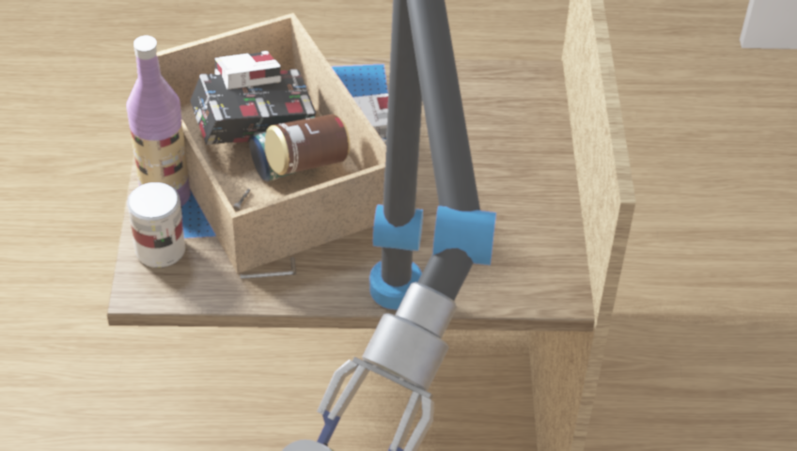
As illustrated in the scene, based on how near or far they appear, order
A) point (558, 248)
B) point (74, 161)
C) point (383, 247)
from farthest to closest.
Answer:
point (74, 161) → point (558, 248) → point (383, 247)

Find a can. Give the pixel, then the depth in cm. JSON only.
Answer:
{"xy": [306, 144], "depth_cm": 211.3}

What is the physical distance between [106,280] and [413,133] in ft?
4.28

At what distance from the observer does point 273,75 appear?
2.23 m

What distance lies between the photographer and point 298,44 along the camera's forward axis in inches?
91.86

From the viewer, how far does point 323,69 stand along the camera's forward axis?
225.3cm

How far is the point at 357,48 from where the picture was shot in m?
3.51

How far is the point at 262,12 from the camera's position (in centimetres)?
359.8

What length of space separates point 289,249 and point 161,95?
0.967ft

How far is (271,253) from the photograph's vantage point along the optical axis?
211.0cm

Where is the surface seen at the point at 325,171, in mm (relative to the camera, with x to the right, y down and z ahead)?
(-114, -85, 2250)

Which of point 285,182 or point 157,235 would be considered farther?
point 285,182

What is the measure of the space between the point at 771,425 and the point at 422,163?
3.226 ft

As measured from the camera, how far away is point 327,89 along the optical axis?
7.445 feet

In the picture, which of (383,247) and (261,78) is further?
(261,78)

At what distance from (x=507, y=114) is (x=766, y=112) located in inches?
49.22

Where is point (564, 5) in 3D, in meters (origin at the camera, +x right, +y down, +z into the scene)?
(0.422, -0.560, 3.649)

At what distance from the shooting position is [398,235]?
1.97m
